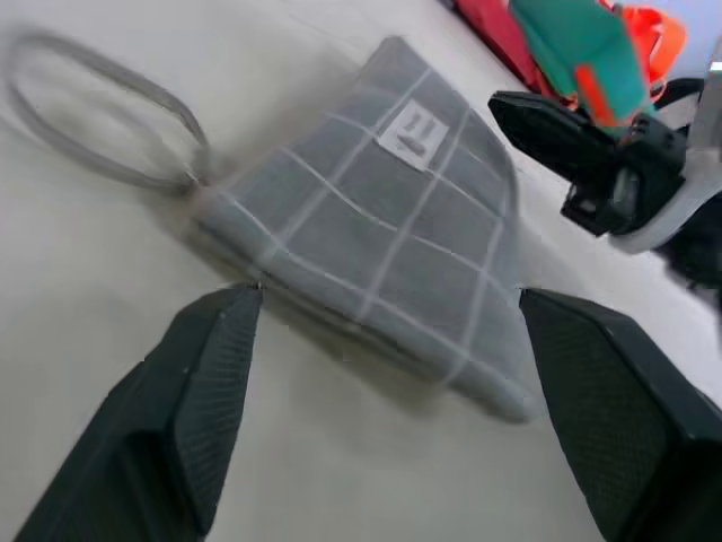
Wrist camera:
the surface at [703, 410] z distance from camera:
5.8 centimetres
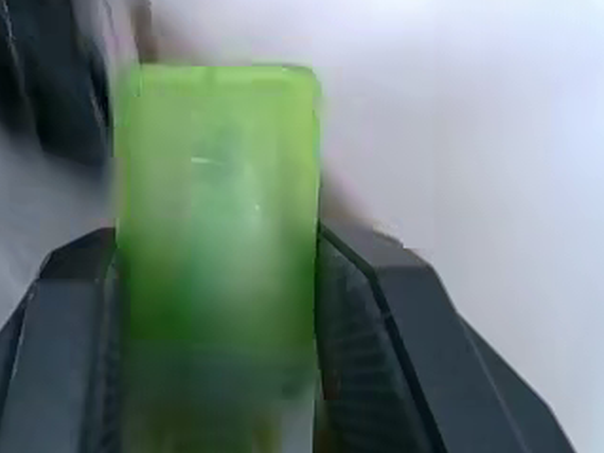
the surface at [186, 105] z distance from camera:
9.1 centimetres
